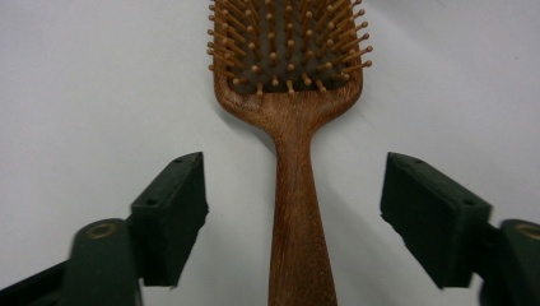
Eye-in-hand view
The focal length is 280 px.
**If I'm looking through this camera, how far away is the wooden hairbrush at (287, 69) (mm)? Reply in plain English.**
I'd estimate 147 millimetres.

